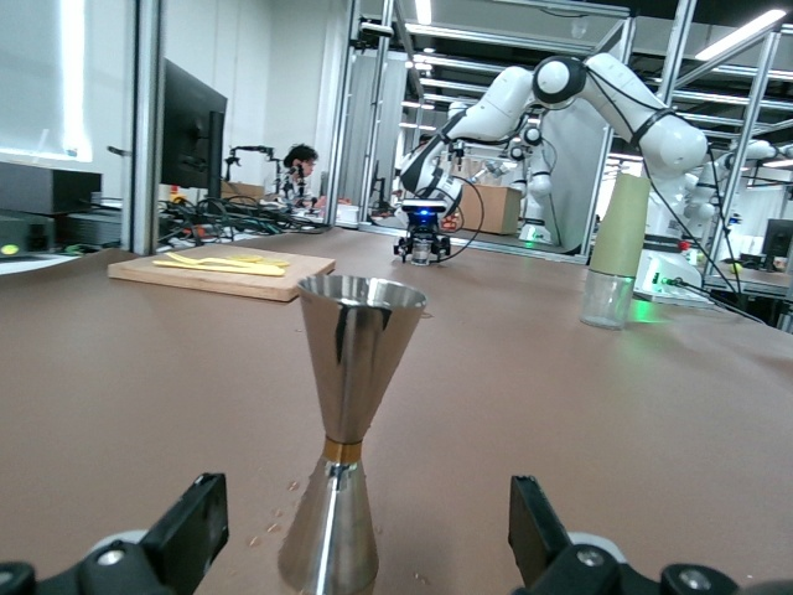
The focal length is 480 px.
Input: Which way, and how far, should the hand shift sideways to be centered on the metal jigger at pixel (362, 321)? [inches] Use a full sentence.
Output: I need to move sideways to line up with the metal jigger at pixel (362, 321), and the move is 0.1 inches to the left.
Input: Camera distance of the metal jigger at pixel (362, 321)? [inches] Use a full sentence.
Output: The depth of the metal jigger at pixel (362, 321) is 6.3 inches.
